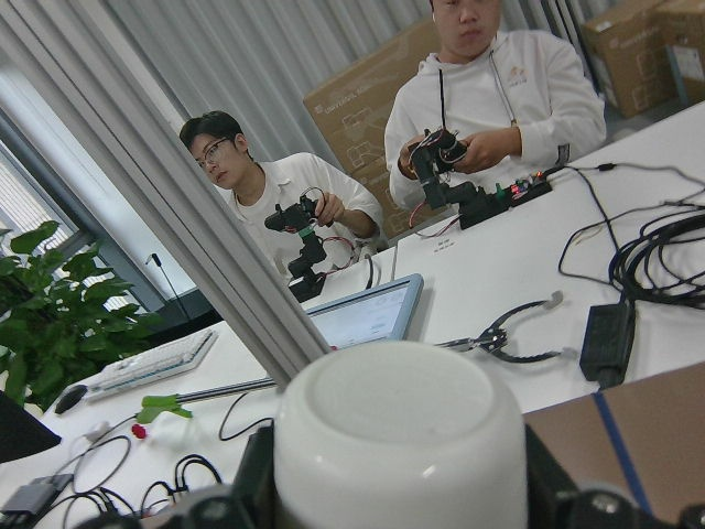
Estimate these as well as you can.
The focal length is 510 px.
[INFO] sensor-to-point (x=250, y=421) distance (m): 0.92
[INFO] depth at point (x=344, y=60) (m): 3.10
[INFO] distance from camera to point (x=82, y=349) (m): 2.70
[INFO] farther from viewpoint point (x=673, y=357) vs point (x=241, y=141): point (x=241, y=141)
